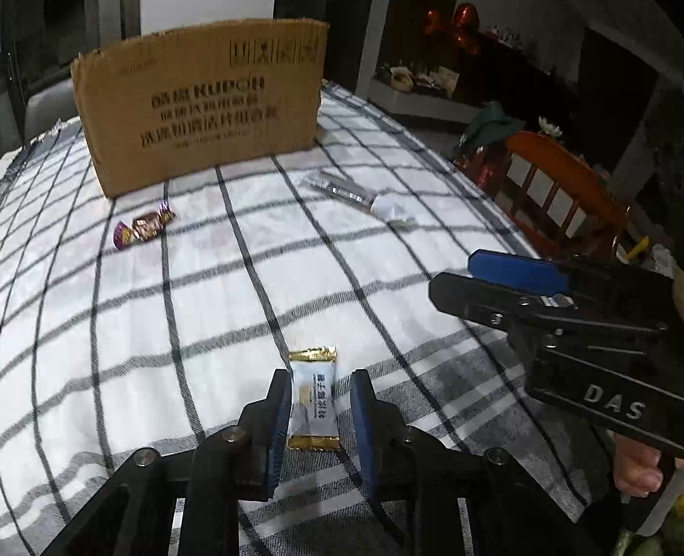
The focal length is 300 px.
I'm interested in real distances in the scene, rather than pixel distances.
[request] Please estimate how far the spot at (455, 360) lies from the spot at (266, 125).
[reply] 267 millimetres
[request] I want the one farther from the camera, the spot at (455, 360) or the spot at (266, 125).
[reply] the spot at (266, 125)
[request] Is the spot at (350, 116) nearer the camera than the spot at (260, 430) is? Yes or no?
[reply] no
[request] Does the camera see the spot at (505, 335) from a shorter distance than the spot at (374, 158)? Yes or no?
[reply] yes
[request] For this image, determine the depth of the spot at (477, 227).
[reply] 279 millimetres
[request] Say how far the spot at (350, 116) is from the spot at (477, 227).
[reply] 268 millimetres
[request] Can you estimate how far the spot at (374, 158) is from the spot at (260, 430)?
[reply] 318 millimetres
